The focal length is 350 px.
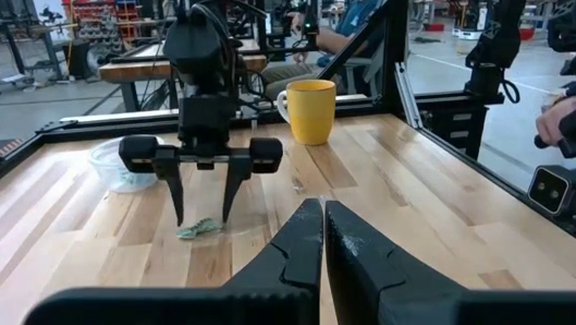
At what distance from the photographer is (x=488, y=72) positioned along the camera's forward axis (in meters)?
0.742

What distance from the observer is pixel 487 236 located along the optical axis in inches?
14.83

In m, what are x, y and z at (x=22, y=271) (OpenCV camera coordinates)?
(-0.271, 0.110, 0.362)

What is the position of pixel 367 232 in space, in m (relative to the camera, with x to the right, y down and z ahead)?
(0.019, 0.017, 0.083)

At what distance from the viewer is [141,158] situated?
40.9 centimetres

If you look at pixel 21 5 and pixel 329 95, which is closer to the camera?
pixel 329 95

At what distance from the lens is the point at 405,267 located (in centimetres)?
6.6

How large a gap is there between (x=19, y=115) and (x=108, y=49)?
1.238m

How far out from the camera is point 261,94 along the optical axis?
0.797 meters

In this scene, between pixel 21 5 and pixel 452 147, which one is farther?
pixel 21 5

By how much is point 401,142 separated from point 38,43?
5335mm

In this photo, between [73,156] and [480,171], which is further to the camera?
[73,156]

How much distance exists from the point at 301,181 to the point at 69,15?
15.269ft

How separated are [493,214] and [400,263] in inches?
16.22

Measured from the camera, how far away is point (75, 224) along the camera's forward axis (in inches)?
17.15

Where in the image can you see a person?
(352, 8)

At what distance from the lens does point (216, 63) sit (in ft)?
1.314

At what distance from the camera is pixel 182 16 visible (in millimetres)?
403
